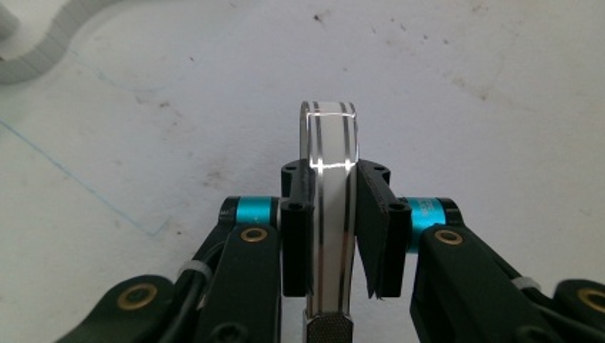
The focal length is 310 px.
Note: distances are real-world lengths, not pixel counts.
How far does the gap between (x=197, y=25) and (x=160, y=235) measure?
0.440 feet

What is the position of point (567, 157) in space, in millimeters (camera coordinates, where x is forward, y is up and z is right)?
(186, 8, 160)

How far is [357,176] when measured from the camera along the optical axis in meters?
0.097

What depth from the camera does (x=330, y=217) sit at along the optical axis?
92mm

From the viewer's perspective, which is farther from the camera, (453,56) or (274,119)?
(453,56)

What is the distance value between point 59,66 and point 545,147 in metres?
0.298

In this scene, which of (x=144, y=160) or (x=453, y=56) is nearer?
(x=144, y=160)

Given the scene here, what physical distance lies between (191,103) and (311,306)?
13.9 centimetres

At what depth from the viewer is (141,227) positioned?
0.158 metres

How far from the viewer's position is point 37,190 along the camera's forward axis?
0.527 feet

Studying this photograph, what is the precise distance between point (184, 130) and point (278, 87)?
0.061 meters

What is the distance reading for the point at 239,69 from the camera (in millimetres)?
191

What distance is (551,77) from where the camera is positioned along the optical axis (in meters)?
0.204

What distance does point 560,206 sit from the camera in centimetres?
17.6

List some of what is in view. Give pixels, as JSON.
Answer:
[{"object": "shiny metal key ring", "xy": [328, 143]}]

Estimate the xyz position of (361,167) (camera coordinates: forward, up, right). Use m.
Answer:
(0.098, 0.001, 0.019)

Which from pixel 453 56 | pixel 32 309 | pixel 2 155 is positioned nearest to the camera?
pixel 32 309

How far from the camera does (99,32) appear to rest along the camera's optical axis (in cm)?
19.4
